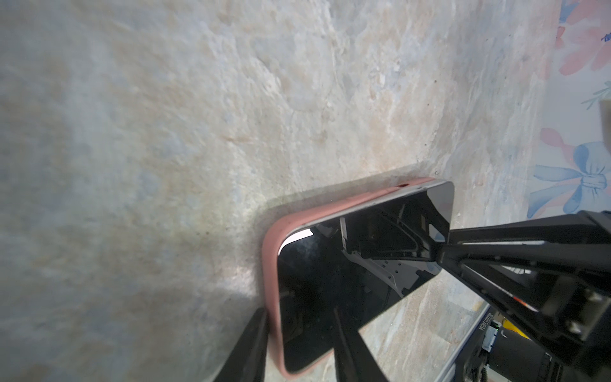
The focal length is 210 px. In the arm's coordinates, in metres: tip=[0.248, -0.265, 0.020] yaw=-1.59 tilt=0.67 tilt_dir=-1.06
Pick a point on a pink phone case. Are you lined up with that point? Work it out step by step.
Pink phone case: pixel (298, 219)
Going straight down, the gripper lands at: (296, 317)
Gap right in the image: about 0.001 m
Gap up in the image: about 0.041 m
Image right, in the arm's axes = (cos(yaw), sin(yaw)) = (cos(-1.59), sin(-1.59)) = (-0.019, -1.000)
Image up, in the arm's axes = (-sin(yaw), cos(yaw)) = (1.000, -0.019)
Move = gap right * image right + gap up * image up = 0.001 * (-0.019, -1.000) + 0.041 * (1.000, -0.019) = (0.041, -0.002) m
Goal = tip + move = (0.248, -0.265) + (0.041, -0.002) = (0.289, -0.267) m
Length of the move = sqrt(0.041^2 + (-0.002)^2) = 0.041 m
Lined up (within 0.02 m)? 0.041 >= 0.02, so no
